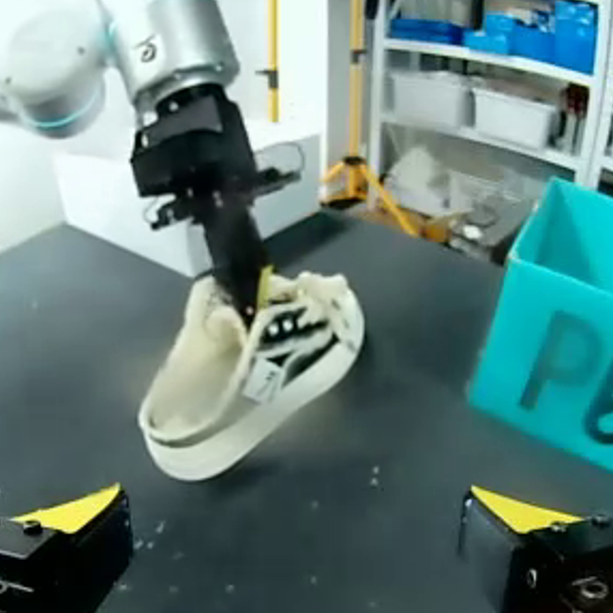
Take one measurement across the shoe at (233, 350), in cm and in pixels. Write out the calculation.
Actual size ≈ 12.7 cm
Edges: (190, 295), (286, 417)
Size in pixels = √((286 - 190)² + (417 - 295)²) = 155 px
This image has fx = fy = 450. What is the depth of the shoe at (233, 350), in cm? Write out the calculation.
Distance = focal length × actual size / size in pixels = 450 × 12.7 / 155 = 36.9 cm
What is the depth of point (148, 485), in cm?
33.4
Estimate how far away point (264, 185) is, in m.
0.346
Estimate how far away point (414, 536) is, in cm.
29.8
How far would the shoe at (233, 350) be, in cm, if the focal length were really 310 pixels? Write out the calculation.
Distance = focal length × actual size / size in pixels = 310 × 12.7 / 155 = 25.4 cm
